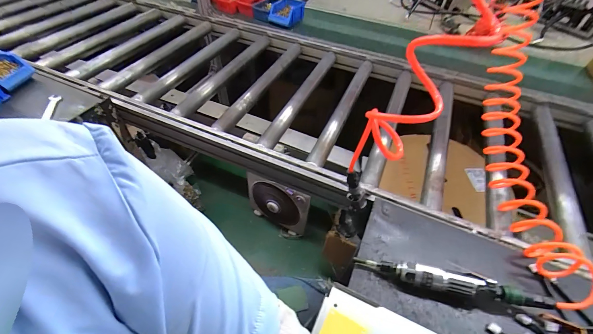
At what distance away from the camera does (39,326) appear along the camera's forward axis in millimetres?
134

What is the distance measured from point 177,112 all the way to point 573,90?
4.323 feet

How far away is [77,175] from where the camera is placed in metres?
0.156

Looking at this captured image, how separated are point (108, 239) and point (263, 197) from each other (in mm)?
1073

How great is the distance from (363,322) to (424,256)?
0.685 ft

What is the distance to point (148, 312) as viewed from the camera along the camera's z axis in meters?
0.170

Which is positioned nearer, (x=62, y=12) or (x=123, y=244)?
(x=123, y=244)

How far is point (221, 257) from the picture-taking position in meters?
0.221

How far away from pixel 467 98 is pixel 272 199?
2.776 feet

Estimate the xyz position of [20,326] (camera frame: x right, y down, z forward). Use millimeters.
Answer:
(-134, 78, 130)

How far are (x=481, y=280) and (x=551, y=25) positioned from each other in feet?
4.186

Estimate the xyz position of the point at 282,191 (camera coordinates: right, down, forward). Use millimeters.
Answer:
(-59, 103, 1131)

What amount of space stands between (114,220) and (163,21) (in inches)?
54.95

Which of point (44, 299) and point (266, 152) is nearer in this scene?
point (44, 299)

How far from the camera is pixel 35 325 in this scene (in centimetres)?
13.3

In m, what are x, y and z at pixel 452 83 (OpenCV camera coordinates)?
(0.550, -0.292, 0.939)

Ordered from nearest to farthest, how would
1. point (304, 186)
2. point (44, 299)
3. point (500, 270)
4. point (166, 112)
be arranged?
1. point (44, 299)
2. point (500, 270)
3. point (304, 186)
4. point (166, 112)

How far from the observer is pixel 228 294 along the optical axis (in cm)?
20.6

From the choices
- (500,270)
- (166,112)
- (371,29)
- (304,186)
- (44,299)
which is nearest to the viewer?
(44,299)

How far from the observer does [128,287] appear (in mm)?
158

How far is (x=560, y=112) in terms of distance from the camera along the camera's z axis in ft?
2.771

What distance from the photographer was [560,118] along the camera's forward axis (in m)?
0.858
